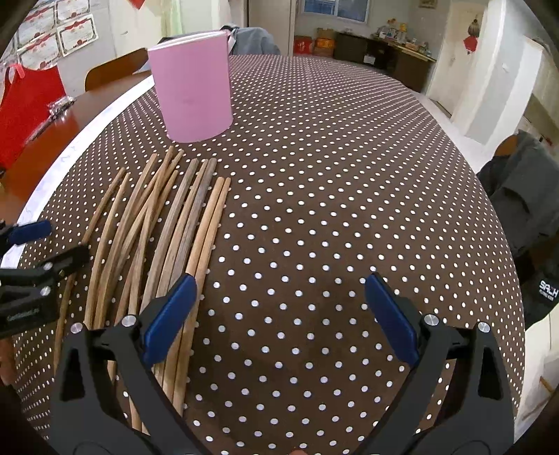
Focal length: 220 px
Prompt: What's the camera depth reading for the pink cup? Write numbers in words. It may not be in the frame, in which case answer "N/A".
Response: sixteen centimetres

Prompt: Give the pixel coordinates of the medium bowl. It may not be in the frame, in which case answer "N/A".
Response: N/A

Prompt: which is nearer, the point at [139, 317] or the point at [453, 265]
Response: the point at [139, 317]

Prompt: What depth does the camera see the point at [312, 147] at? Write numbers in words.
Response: twenty-three centimetres

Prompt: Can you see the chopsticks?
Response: yes

